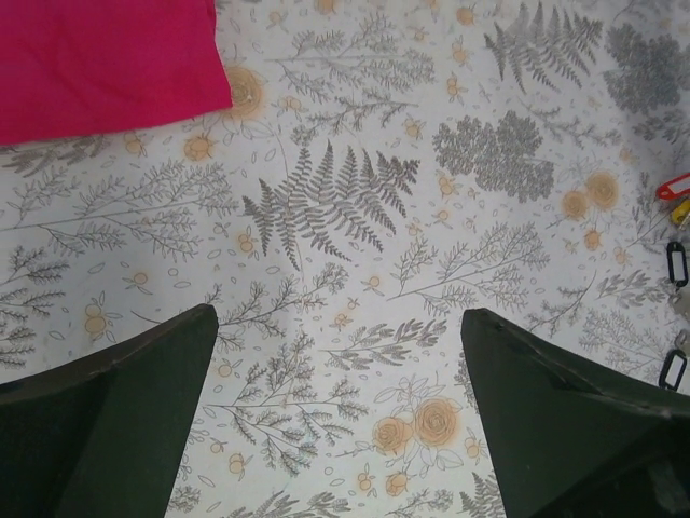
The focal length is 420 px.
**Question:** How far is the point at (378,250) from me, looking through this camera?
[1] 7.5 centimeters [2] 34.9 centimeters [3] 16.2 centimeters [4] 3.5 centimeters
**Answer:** [2]

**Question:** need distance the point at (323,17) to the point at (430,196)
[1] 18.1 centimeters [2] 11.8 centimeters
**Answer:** [1]

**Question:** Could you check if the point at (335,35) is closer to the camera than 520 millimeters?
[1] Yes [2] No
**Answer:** [1]

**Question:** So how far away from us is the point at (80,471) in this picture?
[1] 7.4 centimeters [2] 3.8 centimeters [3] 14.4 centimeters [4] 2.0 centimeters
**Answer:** [1]

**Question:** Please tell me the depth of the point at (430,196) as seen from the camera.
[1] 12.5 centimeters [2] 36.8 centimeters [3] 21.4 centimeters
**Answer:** [2]

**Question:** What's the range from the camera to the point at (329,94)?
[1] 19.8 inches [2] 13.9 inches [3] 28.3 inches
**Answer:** [2]

